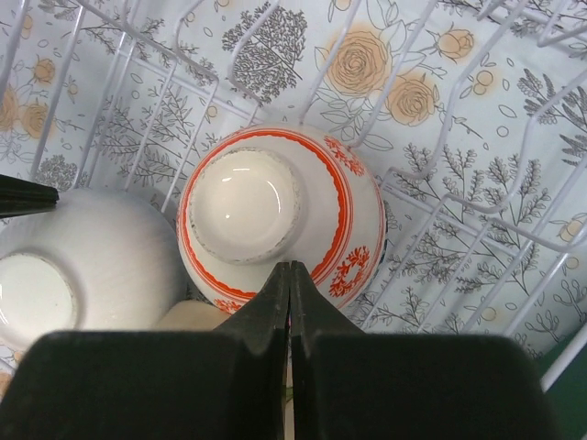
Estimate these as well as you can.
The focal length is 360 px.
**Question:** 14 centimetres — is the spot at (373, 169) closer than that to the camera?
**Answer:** no

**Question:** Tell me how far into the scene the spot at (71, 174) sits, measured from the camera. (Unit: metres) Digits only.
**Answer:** 0.284

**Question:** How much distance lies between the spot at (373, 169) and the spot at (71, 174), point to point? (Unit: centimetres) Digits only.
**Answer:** 23.5

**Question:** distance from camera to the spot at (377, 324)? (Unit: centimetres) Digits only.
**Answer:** 24.2

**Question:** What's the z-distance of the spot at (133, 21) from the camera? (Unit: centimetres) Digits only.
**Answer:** 25.3

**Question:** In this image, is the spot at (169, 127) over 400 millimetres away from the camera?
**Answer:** no

